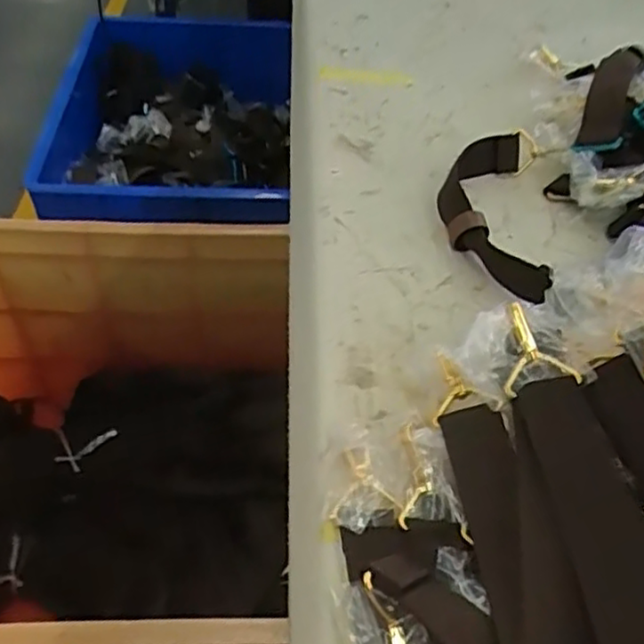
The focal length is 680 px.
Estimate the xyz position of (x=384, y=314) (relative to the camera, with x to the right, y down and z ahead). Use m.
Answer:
(0.046, -0.006, 0.498)

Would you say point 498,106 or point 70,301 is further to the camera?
point 70,301

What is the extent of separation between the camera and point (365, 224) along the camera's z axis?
0.566 metres

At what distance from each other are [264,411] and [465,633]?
83.0cm

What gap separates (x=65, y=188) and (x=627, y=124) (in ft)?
2.664

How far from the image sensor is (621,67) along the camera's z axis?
0.656m

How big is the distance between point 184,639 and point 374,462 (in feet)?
1.159

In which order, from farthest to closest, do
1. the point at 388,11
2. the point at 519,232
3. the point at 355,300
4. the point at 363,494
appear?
the point at 388,11
the point at 519,232
the point at 355,300
the point at 363,494

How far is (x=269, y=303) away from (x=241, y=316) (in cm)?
5.8

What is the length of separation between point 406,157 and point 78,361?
0.836 meters

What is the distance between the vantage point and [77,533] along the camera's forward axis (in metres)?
1.104

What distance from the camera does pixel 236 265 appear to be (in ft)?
3.537

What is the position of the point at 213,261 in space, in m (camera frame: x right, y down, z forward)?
(-0.169, -0.095, 1.066)

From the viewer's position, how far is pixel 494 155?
628mm

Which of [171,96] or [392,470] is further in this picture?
[171,96]

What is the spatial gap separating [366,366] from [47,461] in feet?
2.812

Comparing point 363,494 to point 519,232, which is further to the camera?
point 519,232

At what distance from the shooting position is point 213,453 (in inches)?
45.30

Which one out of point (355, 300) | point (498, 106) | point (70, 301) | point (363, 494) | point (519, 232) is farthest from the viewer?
point (70, 301)

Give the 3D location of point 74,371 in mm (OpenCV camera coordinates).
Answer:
(-461, 92, 1267)

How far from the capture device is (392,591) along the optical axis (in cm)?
32.3

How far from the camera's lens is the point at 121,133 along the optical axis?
1.250 m

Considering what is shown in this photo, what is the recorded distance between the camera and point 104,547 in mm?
1101
